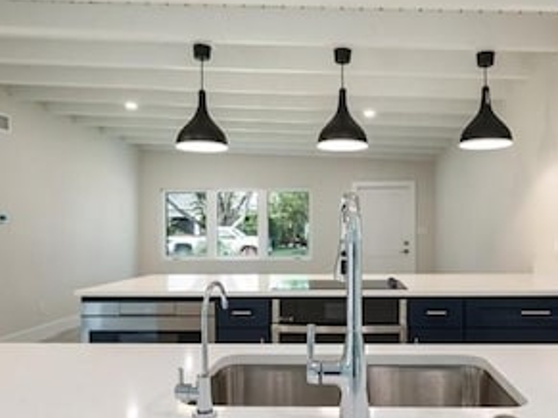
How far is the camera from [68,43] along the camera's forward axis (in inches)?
182

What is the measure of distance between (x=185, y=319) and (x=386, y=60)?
263cm

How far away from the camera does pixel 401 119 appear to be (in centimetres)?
627

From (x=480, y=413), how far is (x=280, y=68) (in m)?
3.86

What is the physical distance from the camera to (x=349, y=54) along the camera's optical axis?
14.1 feet

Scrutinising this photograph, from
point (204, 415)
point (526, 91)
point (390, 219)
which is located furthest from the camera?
point (390, 219)

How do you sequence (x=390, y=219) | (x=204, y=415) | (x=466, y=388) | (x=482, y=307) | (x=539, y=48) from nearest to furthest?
(x=204, y=415) < (x=466, y=388) < (x=482, y=307) < (x=539, y=48) < (x=390, y=219)

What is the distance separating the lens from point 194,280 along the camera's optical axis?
374cm

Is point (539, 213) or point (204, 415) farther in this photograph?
point (539, 213)

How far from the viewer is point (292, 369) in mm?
1402

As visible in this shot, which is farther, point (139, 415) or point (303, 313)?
point (303, 313)

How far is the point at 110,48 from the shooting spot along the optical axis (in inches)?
180

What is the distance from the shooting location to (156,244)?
9.04 metres

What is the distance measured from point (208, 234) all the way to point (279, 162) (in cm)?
161

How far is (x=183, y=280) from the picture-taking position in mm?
3752

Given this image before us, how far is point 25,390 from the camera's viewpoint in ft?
3.99

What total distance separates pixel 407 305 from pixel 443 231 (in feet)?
16.9

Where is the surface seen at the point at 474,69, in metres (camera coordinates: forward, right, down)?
(4.38, 1.57, -1.10)

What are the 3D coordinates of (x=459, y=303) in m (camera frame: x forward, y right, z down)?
(3.00, 1.01, 0.53)

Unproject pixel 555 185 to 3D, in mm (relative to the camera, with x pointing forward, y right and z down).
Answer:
(3887, 2010, -171)

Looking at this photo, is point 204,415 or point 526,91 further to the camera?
point 526,91

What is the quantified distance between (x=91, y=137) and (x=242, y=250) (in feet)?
9.13

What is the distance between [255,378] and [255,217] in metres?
7.52
